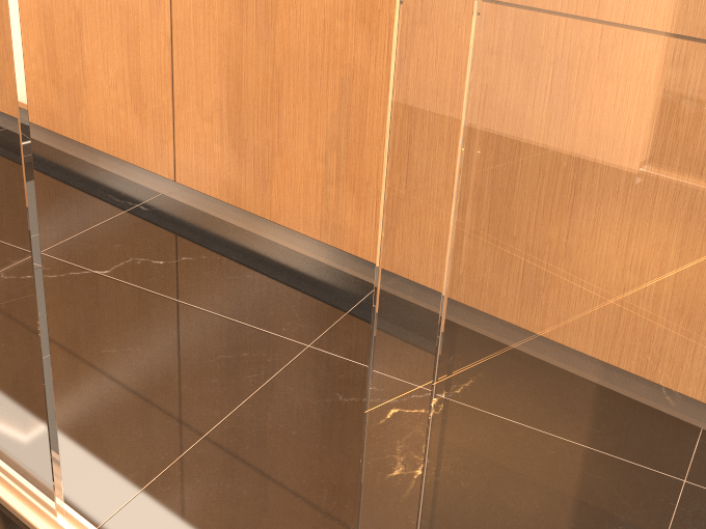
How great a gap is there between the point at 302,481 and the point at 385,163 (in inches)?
46.1

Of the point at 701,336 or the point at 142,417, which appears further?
the point at 142,417

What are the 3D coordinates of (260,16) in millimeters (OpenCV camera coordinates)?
(-279, -747, 2732)

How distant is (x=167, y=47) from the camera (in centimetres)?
304

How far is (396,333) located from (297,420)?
117cm

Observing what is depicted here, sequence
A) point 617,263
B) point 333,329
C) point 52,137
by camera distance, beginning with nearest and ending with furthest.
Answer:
point 617,263 → point 333,329 → point 52,137

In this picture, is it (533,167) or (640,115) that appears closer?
(640,115)

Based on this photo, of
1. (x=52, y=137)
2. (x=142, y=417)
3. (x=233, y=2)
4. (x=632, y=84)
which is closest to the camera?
(x=632, y=84)

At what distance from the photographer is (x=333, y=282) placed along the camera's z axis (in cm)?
286

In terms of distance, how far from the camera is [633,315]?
0.86m

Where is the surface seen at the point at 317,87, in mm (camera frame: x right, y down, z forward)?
(-105, -519, 2678)

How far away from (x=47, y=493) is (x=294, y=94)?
1.39 meters

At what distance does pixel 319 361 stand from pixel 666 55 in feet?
5.86

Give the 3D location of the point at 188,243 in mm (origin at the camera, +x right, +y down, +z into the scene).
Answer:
(-546, -71, 3047)

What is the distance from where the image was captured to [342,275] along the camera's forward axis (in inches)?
114

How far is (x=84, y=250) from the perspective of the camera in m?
2.96

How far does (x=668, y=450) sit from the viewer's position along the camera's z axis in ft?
2.88

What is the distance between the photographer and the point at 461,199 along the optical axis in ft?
3.07

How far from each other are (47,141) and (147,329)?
1594mm

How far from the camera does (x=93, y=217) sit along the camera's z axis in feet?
10.5

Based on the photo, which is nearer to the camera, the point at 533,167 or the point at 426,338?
the point at 533,167

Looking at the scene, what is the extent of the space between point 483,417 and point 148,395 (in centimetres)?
143

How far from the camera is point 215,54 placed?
9.54ft
